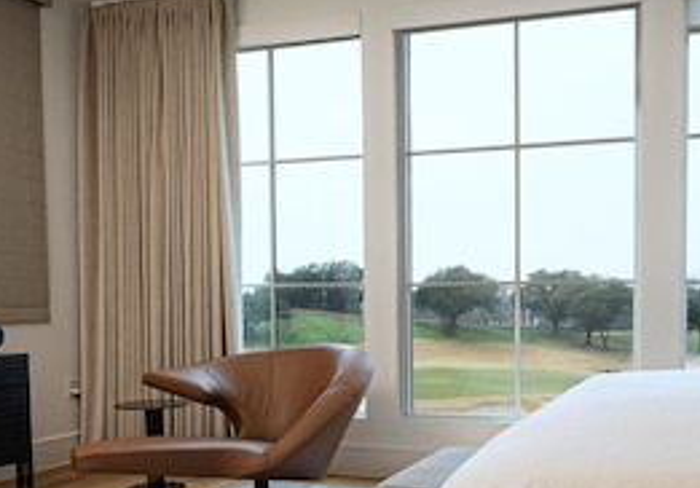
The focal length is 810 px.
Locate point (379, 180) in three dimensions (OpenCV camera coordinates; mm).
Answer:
(187, -351, 4866)

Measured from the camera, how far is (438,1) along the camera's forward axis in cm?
479

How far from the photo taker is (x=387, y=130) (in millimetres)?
4865

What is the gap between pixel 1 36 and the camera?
501 centimetres

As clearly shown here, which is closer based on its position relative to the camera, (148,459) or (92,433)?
(148,459)

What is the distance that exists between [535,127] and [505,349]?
140cm

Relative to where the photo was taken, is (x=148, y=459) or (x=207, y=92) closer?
(x=148, y=459)

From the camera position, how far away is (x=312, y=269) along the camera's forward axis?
526cm

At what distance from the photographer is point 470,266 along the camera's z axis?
17.6 ft

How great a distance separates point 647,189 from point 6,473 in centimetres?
394

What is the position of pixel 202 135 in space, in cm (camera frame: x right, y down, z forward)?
(-88, -63, 515)

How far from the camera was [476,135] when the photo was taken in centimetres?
515

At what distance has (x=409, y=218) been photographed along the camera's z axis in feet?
16.0

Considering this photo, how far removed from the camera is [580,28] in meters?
4.91

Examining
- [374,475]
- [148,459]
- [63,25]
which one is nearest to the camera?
[148,459]

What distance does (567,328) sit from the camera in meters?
5.69

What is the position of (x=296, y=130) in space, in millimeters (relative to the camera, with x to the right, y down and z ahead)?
(-320, -692, 5303)

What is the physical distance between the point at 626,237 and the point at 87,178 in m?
3.38

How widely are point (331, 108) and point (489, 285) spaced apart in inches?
59.1

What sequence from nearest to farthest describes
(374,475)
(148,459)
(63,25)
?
(148,459) < (374,475) < (63,25)

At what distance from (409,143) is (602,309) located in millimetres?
2000

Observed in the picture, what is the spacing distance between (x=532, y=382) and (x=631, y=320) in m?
0.69
